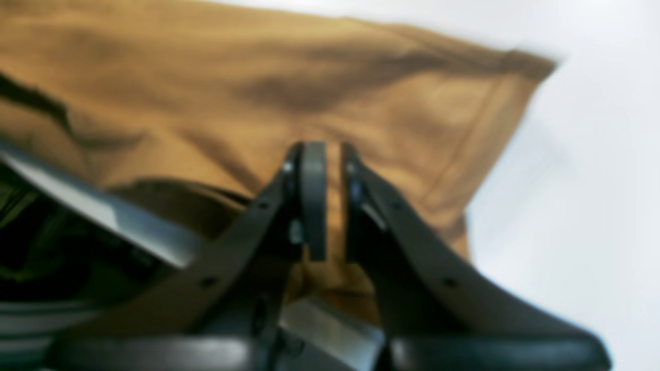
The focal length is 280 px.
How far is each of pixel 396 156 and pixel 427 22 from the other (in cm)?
11.0

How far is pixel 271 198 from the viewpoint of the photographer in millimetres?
88

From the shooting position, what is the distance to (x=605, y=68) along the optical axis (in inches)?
7.03

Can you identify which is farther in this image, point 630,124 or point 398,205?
point 630,124

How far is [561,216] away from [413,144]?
9.3 cm

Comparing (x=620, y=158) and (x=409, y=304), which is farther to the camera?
(x=620, y=158)

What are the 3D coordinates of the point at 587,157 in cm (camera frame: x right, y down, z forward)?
(15.1, -1.7, 16.5)

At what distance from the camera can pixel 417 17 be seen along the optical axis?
0.20 metres

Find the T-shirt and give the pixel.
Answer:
[258, 77]

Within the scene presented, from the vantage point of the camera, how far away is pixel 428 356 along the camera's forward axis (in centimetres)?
3.7

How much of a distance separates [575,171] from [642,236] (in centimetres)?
4.8

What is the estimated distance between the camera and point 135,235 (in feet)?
0.52

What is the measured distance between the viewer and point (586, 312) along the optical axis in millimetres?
144

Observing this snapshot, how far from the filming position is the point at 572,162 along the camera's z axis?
6.51 inches

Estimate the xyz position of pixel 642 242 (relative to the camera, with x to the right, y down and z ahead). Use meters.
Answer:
(0.170, 0.031, 0.152)

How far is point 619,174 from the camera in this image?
6.37 inches

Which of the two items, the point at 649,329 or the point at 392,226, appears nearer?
the point at 392,226

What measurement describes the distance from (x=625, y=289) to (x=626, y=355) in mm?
33
